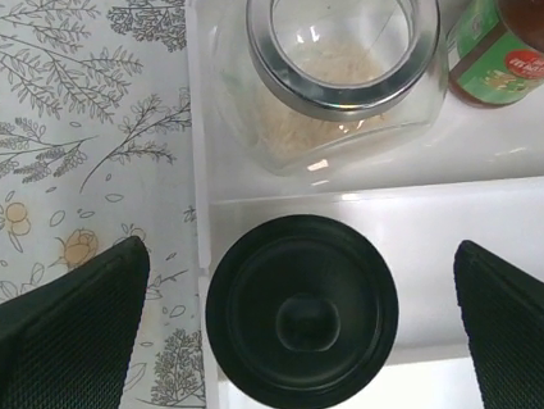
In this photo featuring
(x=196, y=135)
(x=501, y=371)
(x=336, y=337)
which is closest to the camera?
(x=501, y=371)

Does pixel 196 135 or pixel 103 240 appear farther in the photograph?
pixel 103 240

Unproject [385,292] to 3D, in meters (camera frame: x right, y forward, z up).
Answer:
(0.037, 0.176, -0.028)

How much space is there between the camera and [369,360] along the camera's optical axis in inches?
6.88

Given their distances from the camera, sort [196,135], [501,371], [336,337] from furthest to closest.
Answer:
[196,135]
[336,337]
[501,371]

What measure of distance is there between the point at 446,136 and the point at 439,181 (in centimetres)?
2.5

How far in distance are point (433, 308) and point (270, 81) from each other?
0.16 meters

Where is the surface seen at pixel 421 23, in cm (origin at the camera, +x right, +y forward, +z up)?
(5.3, 18.7, 6.3)

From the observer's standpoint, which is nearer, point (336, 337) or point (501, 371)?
point (501, 371)

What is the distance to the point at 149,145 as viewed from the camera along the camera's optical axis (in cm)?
29.5

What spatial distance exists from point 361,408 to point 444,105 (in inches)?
6.45

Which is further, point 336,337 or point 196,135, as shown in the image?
point 196,135

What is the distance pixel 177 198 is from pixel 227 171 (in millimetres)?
29

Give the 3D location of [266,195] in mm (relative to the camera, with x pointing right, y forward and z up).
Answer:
(-2, 290, 5)

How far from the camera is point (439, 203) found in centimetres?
28.8

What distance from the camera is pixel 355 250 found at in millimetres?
176

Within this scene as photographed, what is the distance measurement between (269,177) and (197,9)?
0.299 ft

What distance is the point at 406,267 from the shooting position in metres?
0.28

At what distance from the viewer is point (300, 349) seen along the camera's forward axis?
0.562 feet

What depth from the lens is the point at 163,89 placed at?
0.977 ft

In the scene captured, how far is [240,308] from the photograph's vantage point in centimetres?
17.2

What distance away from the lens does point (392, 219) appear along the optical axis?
288 mm

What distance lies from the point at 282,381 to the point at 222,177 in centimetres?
14.2
